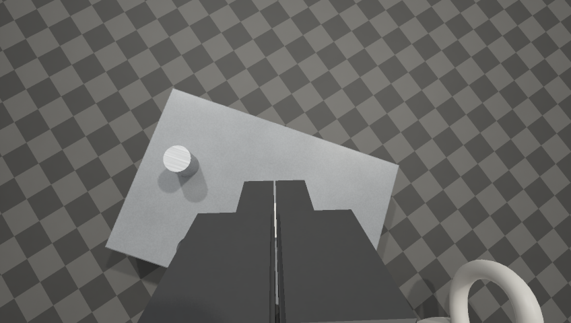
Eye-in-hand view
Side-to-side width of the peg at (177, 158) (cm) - 1.3 centimeters
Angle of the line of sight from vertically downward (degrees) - 11°
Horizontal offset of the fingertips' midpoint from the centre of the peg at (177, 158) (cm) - 5.3 centimeters
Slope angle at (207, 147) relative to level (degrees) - 0°
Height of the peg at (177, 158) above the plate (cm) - 2.2 centimeters
